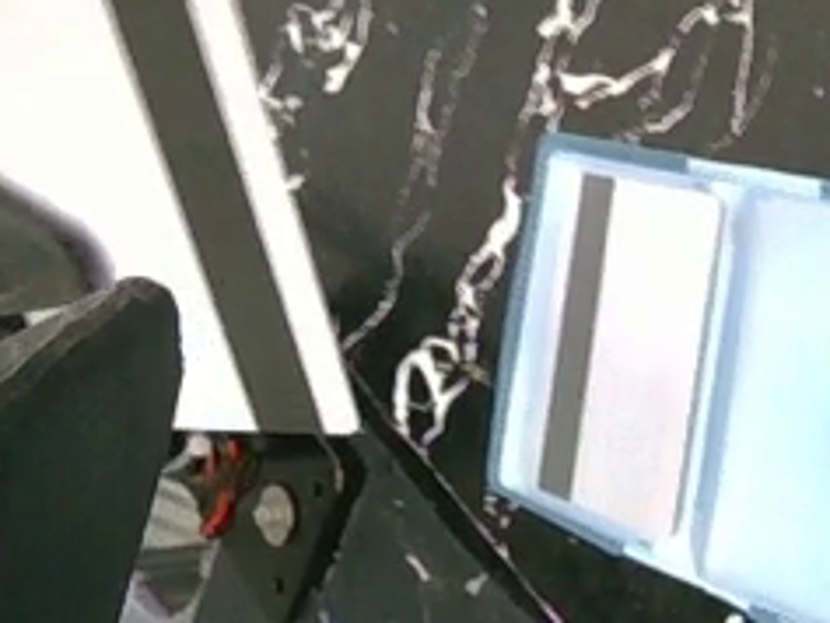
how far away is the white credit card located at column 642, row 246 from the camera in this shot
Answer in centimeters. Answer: 35.1 cm
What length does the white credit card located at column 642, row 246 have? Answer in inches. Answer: 3.4 in
